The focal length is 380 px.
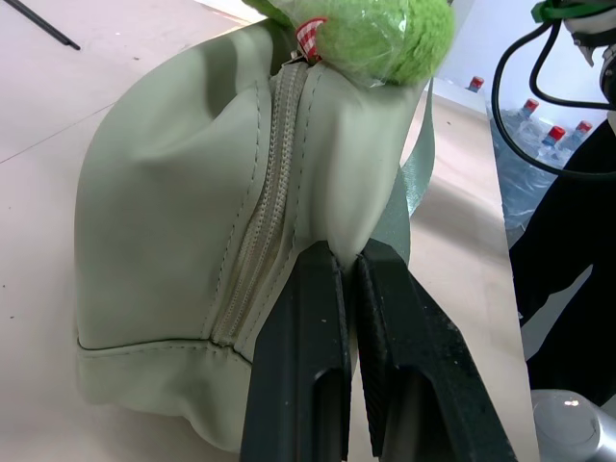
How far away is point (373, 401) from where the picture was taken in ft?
0.22

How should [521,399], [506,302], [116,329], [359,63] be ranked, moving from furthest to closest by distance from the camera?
[506,302] → [521,399] → [116,329] → [359,63]

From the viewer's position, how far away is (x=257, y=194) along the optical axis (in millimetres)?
94

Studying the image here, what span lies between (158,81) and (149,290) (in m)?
0.06

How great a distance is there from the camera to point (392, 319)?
6.5cm

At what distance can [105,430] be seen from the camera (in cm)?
14.4

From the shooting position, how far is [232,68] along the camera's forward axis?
105 mm

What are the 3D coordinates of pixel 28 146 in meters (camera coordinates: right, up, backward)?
(-0.198, 0.057, -0.253)

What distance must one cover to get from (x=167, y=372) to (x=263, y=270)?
0.158 feet

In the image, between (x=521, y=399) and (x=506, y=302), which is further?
(x=506, y=302)

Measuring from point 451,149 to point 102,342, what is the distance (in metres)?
0.44

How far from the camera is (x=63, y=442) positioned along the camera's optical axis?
140mm

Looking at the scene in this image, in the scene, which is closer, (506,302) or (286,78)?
(286,78)

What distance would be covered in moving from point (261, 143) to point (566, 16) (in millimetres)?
259

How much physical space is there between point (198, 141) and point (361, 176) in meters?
0.04

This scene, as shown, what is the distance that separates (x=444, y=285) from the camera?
11.11 inches

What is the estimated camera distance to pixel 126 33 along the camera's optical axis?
423 millimetres

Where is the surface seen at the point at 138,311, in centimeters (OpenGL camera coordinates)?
(-5.1, -2.3, -10.7)

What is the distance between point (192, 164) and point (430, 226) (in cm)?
27.5

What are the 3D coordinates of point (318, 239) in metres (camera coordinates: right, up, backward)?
(0.001, -0.002, -0.092)

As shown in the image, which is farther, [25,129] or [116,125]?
[25,129]

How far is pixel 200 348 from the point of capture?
4.37 inches

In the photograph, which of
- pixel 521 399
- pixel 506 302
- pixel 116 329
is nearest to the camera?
pixel 116 329
